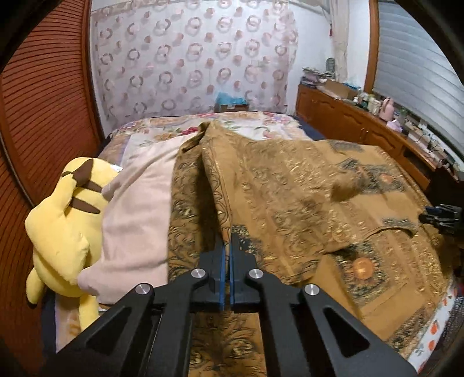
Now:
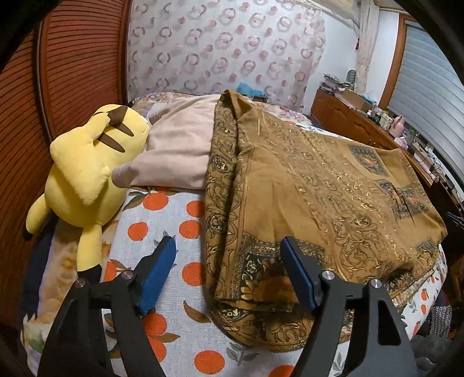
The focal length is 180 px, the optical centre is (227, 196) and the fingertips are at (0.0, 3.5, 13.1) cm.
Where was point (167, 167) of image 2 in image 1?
[123, 290]
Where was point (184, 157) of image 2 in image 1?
[138, 273]
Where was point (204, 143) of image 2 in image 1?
[160, 243]
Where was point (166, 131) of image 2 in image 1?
[117, 226]
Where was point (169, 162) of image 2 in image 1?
[124, 283]
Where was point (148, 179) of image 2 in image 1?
[110, 301]
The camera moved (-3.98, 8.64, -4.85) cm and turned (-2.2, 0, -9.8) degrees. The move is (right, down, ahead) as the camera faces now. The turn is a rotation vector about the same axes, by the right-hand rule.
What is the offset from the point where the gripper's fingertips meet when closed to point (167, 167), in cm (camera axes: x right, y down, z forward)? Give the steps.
Match in image 1: (123, 290)
Lens distortion: too large to triangulate
Depth ≈ 16.8 cm
Right of the camera ≈ -5.8 cm
Down from the camera ≈ -2.8 cm
From the fingertips = (right, down, depth) − fingertips = (-5.8, -2.8, 16.8) − (0.0, 3.5, 13.1) = (-5.8, -6.3, 3.7) cm
Would the fingertips close on that exact spot? no
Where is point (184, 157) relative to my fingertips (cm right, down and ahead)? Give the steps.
Match in image 1: (138, 273)
Lens distortion: too large to triangulate
Depth ≈ 17.8 cm
Right of the camera ≈ -4.4 cm
Down from the camera ≈ -4.0 cm
From the fingertips = (right, down, depth) − fingertips = (-4.4, -4.0, 17.8) − (0.0, 3.5, 13.1) = (-4.4, -7.5, 4.7) cm
Would the fingertips close on that exact spot? no
